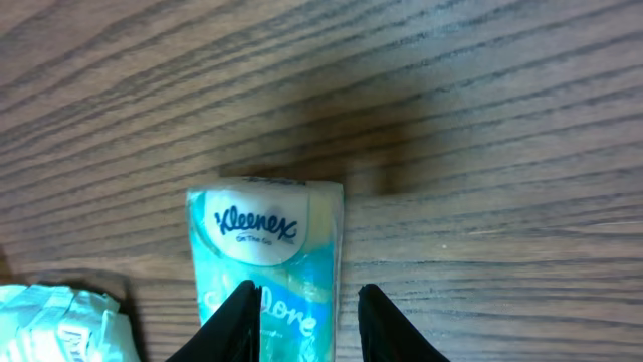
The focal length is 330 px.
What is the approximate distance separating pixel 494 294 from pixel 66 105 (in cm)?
19.7

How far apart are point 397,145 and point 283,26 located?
0.060 m

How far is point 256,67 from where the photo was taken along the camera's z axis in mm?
123

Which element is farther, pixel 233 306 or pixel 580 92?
pixel 580 92

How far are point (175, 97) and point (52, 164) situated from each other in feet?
0.244

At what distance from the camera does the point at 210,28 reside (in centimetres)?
12.3

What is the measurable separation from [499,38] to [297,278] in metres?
0.101

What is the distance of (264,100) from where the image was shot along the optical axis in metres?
0.125

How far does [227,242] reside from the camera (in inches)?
4.08

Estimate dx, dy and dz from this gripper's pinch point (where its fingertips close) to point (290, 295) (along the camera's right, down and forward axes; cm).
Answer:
(-0.8, 0.1, 0.6)

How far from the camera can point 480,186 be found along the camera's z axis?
0.385 ft

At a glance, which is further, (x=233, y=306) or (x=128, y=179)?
(x=128, y=179)

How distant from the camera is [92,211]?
0.504 feet

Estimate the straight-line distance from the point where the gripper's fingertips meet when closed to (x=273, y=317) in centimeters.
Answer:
1.9

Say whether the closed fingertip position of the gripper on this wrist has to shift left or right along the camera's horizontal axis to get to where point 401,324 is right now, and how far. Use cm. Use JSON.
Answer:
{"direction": "right", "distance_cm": 1.8}

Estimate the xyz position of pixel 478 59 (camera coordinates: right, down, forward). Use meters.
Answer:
(0.054, -0.040, 0.108)

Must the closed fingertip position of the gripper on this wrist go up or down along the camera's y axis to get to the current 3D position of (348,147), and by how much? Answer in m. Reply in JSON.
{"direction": "up", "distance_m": 0.047}

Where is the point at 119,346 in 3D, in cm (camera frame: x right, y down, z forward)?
(-9.2, 7.7, 14.9)

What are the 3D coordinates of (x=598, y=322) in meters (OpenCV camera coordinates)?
(0.105, 0.053, 0.121)

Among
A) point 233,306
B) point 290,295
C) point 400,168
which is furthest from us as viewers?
point 400,168

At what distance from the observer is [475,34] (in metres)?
0.107

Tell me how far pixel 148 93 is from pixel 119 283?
0.314 ft

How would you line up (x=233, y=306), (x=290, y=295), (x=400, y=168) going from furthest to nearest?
(x=400, y=168)
(x=290, y=295)
(x=233, y=306)

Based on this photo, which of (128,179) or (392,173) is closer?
(392,173)

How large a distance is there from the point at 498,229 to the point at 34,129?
0.670 feet

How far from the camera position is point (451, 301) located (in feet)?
0.426

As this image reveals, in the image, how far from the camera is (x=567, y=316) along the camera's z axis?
4.81 inches
